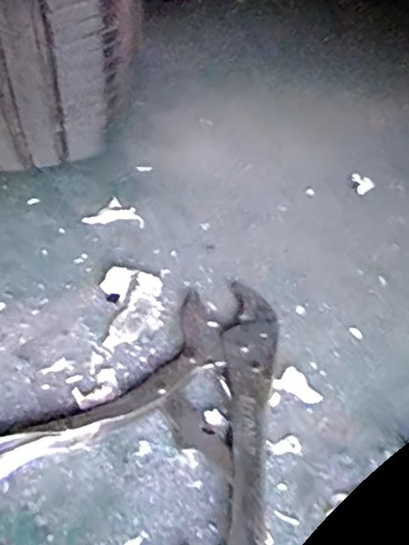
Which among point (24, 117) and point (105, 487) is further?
point (24, 117)

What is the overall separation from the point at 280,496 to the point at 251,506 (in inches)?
1.07

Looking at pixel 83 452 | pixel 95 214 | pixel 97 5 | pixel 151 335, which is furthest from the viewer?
pixel 95 214

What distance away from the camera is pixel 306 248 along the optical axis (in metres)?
0.501

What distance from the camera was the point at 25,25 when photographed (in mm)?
317

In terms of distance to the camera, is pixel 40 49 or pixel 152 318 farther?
pixel 152 318

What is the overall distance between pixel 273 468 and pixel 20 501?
0.142 meters

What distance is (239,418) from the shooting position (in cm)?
35.8

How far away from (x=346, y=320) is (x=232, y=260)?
0.324 feet

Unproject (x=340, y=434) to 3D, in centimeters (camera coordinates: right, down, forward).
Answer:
(7.8, 9.3, 37.2)

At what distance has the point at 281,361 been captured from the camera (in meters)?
0.408

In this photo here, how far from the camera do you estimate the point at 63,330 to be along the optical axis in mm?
434

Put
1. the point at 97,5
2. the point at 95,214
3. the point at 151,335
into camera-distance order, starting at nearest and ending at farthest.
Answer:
1. the point at 97,5
2. the point at 151,335
3. the point at 95,214

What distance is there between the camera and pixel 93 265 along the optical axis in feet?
1.605

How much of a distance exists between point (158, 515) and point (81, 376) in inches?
4.19

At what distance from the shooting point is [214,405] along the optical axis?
0.389 metres

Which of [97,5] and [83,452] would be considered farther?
[83,452]

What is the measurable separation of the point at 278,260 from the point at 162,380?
0.154 m

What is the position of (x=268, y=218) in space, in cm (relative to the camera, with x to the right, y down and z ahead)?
(5.4, -4.7, 53.4)

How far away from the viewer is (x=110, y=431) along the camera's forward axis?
37.2 cm

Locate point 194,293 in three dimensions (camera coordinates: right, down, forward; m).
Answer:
(-0.008, 0.015, 0.455)

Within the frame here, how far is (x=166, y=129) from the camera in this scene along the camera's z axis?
0.668 meters

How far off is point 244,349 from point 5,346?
16.6cm
